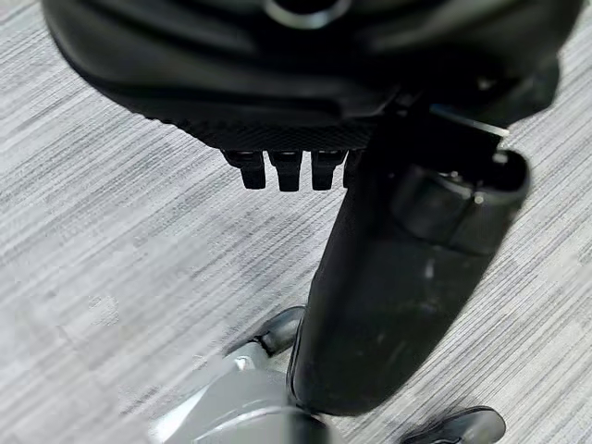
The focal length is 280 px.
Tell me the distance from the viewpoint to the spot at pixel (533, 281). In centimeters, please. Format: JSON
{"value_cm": 60.6}
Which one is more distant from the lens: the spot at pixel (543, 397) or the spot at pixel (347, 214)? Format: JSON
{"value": "spot at pixel (543, 397)"}
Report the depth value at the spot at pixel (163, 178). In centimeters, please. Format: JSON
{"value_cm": 58.1}
